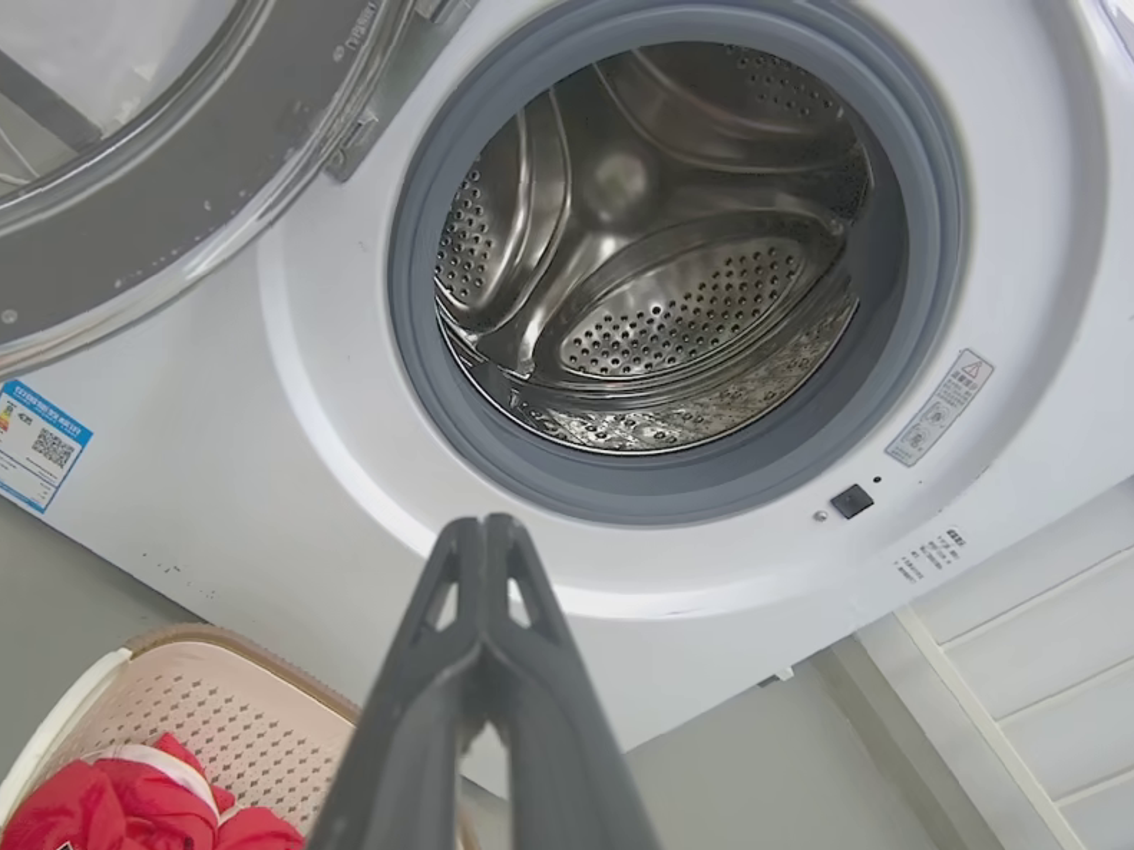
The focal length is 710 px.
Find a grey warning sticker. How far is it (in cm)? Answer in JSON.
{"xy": [962, 381], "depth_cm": 44.4}
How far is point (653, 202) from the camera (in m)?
0.759
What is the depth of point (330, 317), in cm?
46.1
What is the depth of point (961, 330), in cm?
42.4
